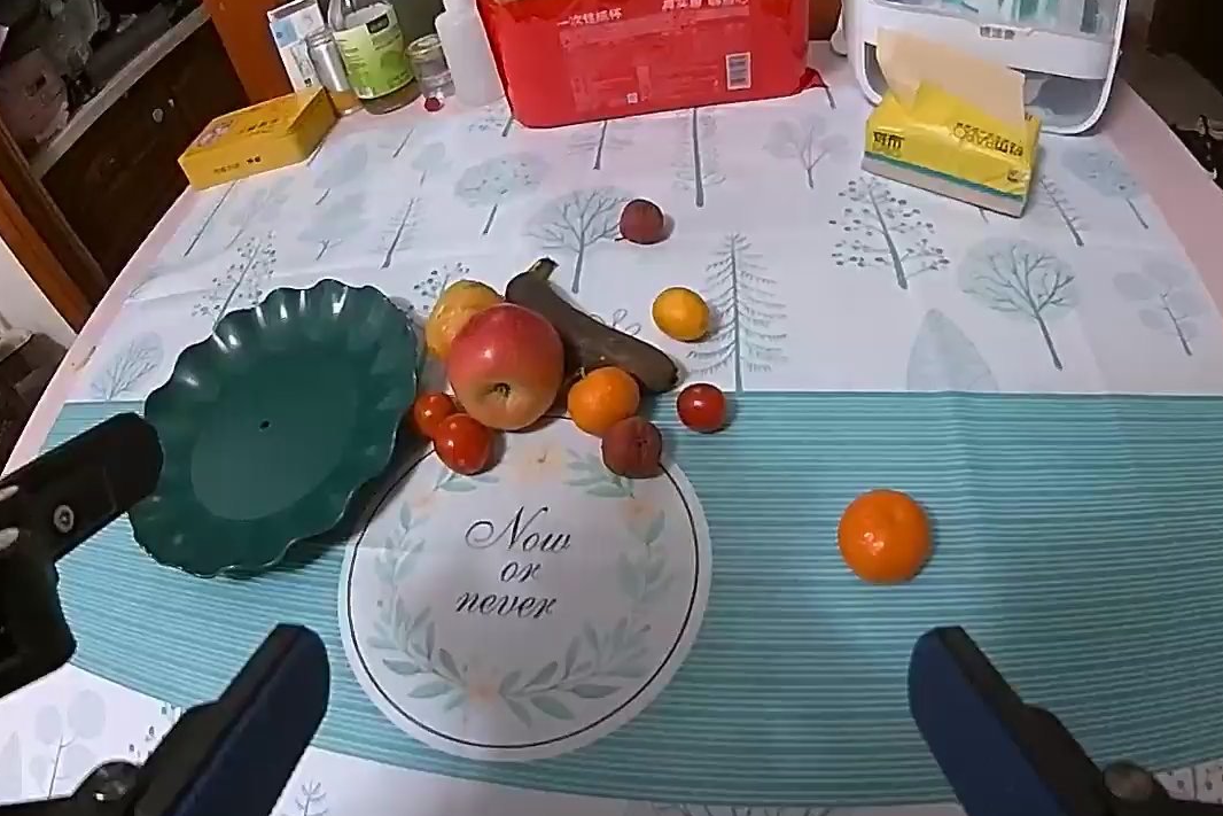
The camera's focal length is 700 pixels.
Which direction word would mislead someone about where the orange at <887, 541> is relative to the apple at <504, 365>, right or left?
Left.
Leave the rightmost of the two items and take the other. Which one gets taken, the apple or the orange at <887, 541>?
The apple.
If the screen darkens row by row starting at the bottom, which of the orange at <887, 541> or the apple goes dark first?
The orange.
